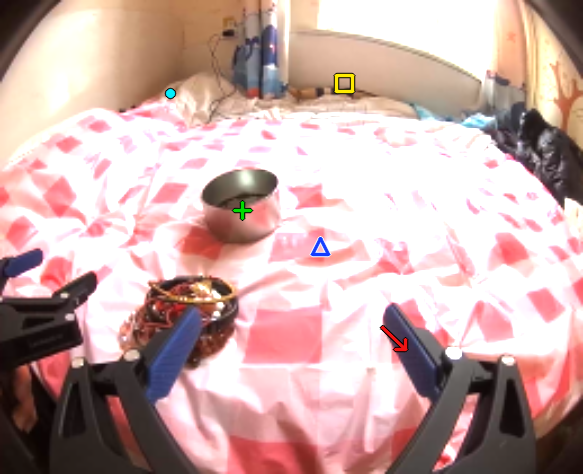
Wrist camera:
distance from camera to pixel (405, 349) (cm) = 8.1
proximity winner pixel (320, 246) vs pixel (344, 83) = pixel (320, 246)
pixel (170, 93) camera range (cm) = 62.5
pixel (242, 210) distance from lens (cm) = 22.7
